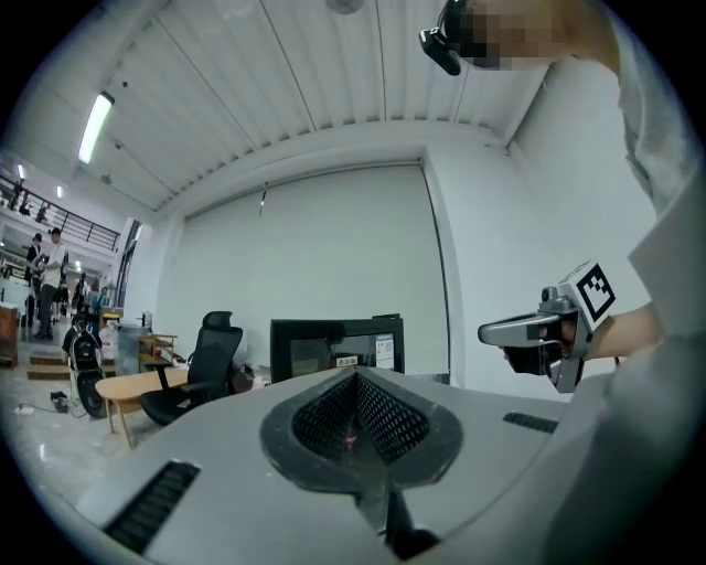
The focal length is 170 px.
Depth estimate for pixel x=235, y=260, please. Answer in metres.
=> 1.54
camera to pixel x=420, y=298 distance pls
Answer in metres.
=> 1.19
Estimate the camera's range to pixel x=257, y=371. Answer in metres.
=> 1.24
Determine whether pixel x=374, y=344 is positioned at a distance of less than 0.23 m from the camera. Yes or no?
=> no
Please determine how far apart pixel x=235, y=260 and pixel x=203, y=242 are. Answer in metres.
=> 0.77
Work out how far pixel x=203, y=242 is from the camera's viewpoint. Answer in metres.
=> 1.71
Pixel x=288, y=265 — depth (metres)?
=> 1.42
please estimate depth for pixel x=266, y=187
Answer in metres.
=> 1.64
